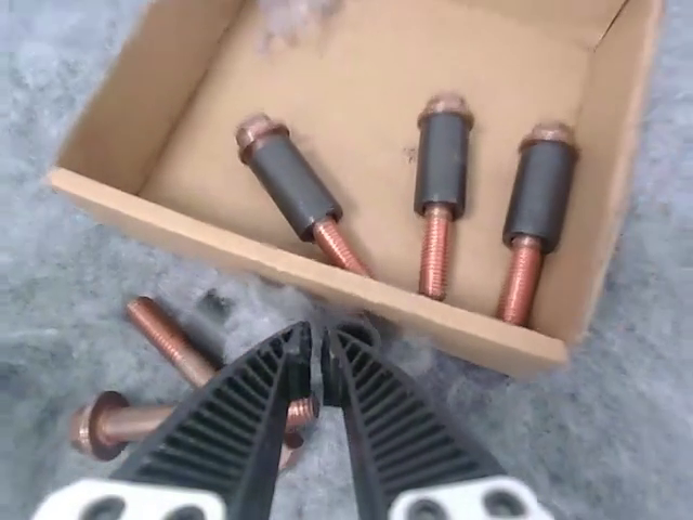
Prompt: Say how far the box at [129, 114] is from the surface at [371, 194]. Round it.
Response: 4 inches

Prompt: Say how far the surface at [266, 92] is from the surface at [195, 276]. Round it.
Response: 3 inches

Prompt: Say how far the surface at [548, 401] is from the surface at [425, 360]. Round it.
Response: 2 inches

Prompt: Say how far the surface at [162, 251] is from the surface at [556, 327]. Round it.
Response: 5 inches

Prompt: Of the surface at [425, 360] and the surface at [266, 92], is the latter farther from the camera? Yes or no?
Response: yes

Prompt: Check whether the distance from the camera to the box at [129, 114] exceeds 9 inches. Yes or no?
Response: no

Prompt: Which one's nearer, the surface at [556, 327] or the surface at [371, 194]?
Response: the surface at [556, 327]

